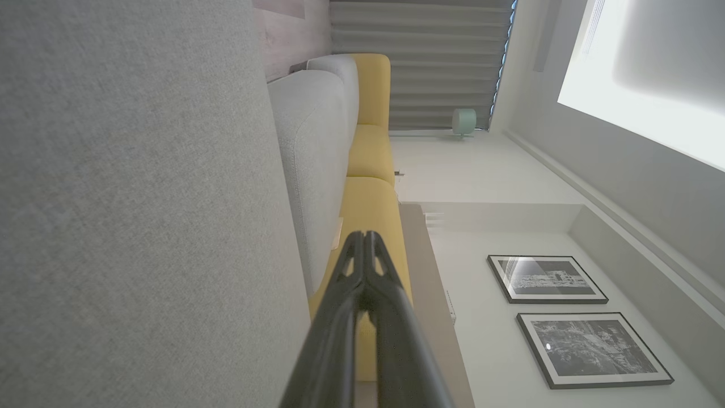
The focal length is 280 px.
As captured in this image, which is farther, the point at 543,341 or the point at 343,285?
the point at 543,341

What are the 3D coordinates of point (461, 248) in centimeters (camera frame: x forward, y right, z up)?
(206.3, 74.2, -33.7)

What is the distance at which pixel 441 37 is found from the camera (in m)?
3.304

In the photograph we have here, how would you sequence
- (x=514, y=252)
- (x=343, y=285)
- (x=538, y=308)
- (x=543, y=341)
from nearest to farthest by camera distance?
(x=343, y=285)
(x=543, y=341)
(x=538, y=308)
(x=514, y=252)

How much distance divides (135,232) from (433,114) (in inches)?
155.87

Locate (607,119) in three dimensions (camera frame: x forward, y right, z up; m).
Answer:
(2.150, 1.945, 0.674)

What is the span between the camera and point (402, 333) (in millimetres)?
61

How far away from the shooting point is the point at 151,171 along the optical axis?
6.16 inches

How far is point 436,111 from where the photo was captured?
3.740 m

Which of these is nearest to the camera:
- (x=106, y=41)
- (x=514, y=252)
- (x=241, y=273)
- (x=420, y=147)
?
(x=106, y=41)

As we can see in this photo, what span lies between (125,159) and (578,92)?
328.7 cm

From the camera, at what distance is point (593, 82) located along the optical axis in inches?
90.67

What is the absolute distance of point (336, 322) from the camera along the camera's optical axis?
0.065 meters

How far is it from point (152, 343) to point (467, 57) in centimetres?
399.1

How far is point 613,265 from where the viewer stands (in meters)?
1.754

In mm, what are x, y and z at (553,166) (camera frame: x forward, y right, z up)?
(2665, 1860, 365)

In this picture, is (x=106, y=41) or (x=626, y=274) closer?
(x=106, y=41)

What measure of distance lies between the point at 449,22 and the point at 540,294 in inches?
121.48

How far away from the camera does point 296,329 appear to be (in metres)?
0.441

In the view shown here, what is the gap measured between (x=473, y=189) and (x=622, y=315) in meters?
1.265

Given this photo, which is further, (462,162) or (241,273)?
(462,162)

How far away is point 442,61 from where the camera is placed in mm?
3431

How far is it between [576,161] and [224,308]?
3128mm
